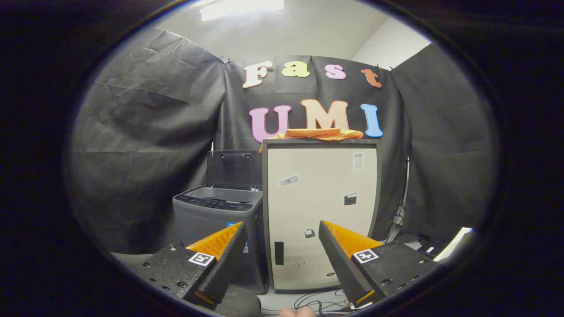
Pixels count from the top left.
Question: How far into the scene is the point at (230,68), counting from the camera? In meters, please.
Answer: 0.948 m

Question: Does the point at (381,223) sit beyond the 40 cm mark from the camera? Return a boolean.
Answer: true

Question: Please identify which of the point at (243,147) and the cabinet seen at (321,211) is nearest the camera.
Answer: the cabinet seen at (321,211)

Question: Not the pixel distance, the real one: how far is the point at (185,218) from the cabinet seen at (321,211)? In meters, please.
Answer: 0.483 m

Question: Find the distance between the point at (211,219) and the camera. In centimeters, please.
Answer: 39.9 cm

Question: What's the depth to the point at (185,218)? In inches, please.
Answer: 16.1 in

